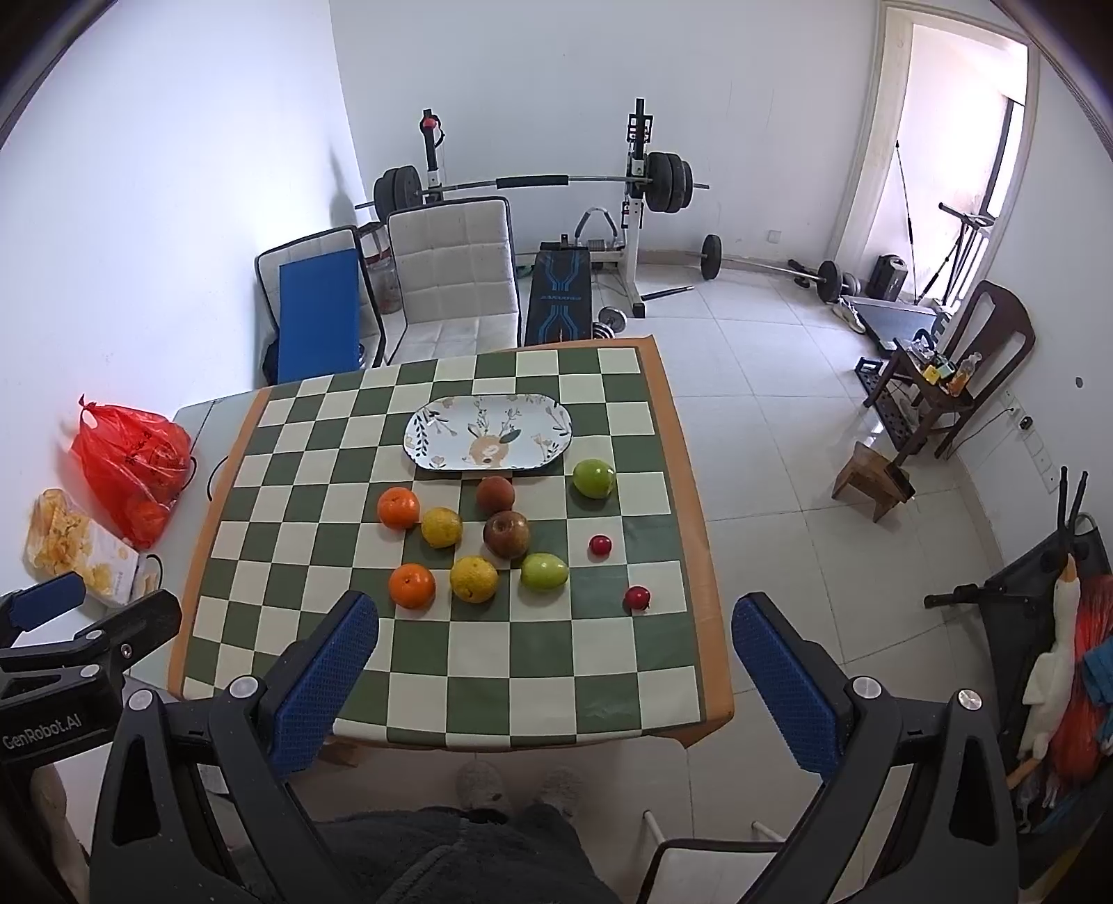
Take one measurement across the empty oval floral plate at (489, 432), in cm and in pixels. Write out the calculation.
Actual size ≈ 27.6 cm
Edges: (402, 435), (572, 429)
Apparent size = √((572 - 402)² + (435 - 429)²) = 170 px
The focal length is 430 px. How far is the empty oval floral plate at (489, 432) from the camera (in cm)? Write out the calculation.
Depth = focal length · actual size / apparent size = 430 · 27.6 / 170 = 69.8 cm
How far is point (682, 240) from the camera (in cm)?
225.5
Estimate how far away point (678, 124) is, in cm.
163.2
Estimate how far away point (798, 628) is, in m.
1.14
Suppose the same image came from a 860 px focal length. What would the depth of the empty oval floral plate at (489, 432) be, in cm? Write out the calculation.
Depth = focal length · actual size / apparent size = 860 · 27.6 / 170 = 139.6 cm
